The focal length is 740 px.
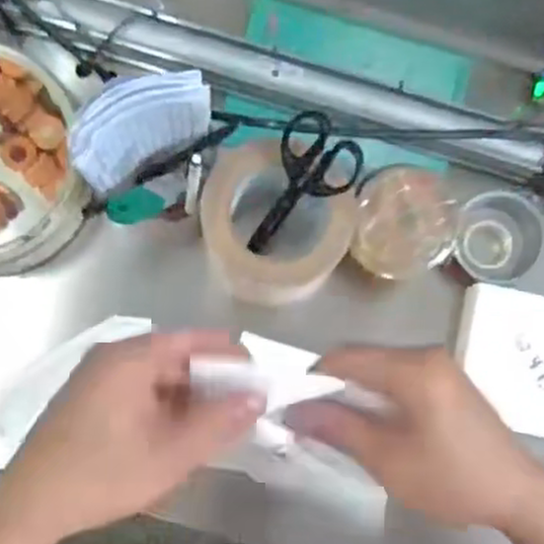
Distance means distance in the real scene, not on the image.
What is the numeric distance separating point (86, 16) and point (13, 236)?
21.0 cm

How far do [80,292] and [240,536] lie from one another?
0.62 m

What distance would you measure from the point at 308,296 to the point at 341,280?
0.112 ft

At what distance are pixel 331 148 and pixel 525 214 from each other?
22.3cm

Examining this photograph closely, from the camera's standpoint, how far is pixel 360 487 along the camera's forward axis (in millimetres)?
410

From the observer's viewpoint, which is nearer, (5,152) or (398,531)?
(398,531)

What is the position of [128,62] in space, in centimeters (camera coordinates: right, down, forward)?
(-12.8, -18.6, 68.5)

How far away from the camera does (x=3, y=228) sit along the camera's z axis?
24.02 inches

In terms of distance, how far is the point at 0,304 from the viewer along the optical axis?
35.71 inches

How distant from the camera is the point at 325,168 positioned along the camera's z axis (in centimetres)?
57.8

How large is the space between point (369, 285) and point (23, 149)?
1.074 feet

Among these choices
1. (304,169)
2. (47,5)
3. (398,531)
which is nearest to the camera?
(398,531)

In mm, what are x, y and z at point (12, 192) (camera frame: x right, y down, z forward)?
(-215, -65, 620)

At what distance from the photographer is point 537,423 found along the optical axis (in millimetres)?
638

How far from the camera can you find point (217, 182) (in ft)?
2.02

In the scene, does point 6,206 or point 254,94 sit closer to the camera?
point 6,206

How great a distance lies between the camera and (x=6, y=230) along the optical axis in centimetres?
61.0

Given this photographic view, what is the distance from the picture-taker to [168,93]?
1.745 feet

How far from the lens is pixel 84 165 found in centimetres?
52.9

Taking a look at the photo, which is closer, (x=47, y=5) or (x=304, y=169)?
(x=304, y=169)

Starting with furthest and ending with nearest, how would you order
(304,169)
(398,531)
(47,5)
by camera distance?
1. (47,5)
2. (304,169)
3. (398,531)

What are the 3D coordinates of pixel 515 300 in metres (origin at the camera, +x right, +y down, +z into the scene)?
(0.209, 0.025, 0.643)

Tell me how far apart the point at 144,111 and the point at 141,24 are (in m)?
0.17
